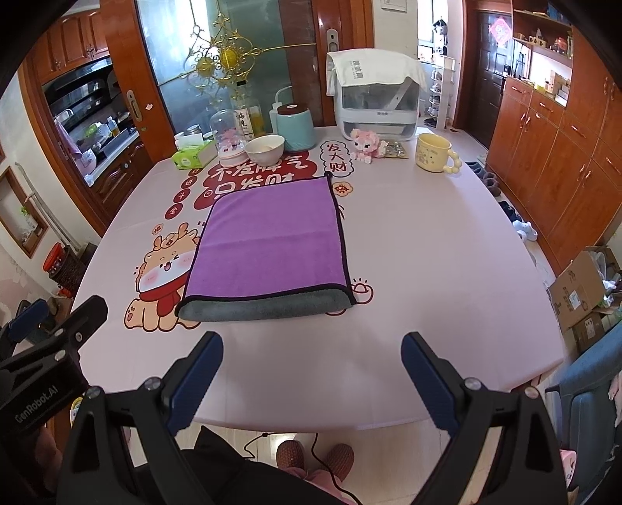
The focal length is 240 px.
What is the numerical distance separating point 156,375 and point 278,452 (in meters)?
0.731

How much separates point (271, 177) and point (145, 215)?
398 mm

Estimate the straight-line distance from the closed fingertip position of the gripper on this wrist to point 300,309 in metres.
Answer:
0.219

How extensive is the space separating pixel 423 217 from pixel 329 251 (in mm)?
216

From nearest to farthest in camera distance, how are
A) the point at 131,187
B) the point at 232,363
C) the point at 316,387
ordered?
the point at 316,387 → the point at 232,363 → the point at 131,187

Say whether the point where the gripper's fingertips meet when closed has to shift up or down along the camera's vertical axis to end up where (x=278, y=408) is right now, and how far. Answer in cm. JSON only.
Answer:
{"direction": "down", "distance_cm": 15.1}

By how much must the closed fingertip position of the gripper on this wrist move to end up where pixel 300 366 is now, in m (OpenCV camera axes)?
(-0.017, 0.099, 0.176)

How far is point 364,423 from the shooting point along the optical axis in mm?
251

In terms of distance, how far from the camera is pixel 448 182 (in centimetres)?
51.0

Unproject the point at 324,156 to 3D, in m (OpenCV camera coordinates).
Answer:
(0.034, -0.311, 0.615)

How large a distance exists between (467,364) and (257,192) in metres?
0.548

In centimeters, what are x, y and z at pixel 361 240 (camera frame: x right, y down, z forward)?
(9.0, -4.9, 42.4)

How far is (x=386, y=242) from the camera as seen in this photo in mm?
415

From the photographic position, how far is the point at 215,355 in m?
0.107

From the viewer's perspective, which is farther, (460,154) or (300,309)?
(460,154)

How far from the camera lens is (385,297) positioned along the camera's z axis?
0.352 m

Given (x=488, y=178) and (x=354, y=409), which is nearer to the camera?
(x=354, y=409)

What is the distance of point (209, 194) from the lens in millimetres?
568

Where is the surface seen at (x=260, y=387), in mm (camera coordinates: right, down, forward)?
(-71, 165, 291)

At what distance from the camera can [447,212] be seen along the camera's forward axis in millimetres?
449

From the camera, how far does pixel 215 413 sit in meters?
0.269

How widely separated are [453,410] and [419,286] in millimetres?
321

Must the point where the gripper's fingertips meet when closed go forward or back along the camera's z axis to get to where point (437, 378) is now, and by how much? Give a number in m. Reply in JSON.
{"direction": "back", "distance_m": 0.054}

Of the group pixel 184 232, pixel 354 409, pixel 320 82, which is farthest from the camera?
pixel 320 82

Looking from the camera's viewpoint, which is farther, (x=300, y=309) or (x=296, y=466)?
(x=296, y=466)

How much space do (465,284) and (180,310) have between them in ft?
1.591

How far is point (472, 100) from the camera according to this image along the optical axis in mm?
2027
